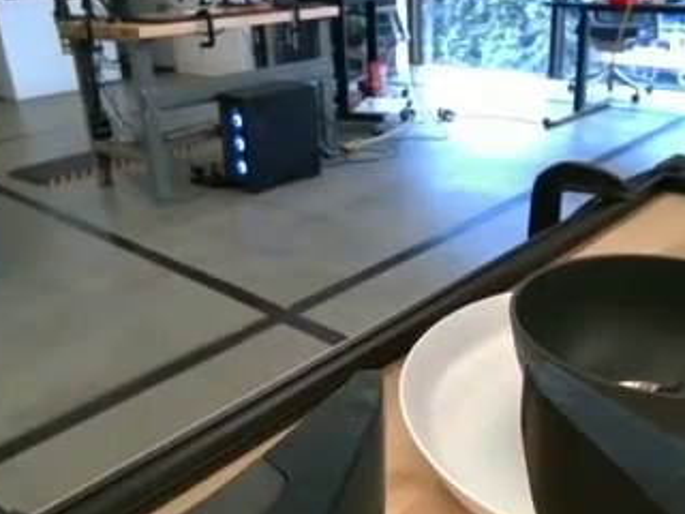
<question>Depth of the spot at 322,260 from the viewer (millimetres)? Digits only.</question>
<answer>2625</answer>
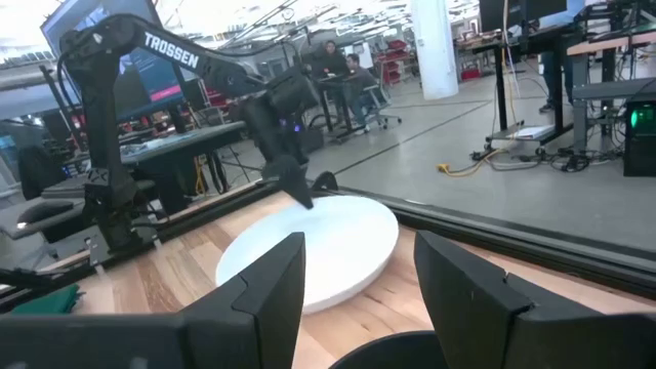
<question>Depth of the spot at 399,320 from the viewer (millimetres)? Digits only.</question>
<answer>339</answer>
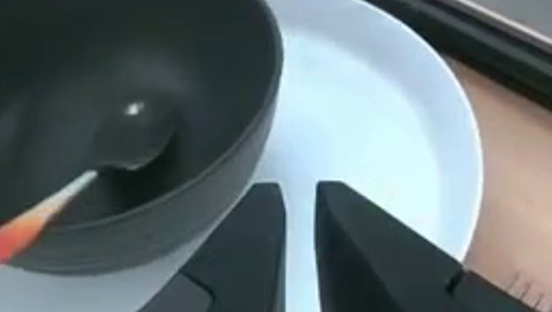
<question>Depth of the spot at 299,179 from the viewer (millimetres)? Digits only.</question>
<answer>311</answer>
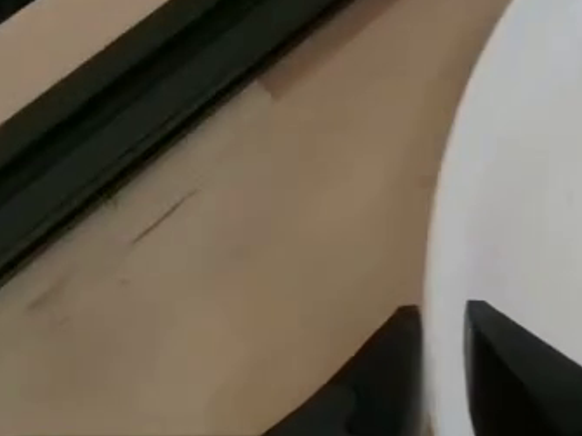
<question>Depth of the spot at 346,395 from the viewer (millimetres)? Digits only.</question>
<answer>68</answer>
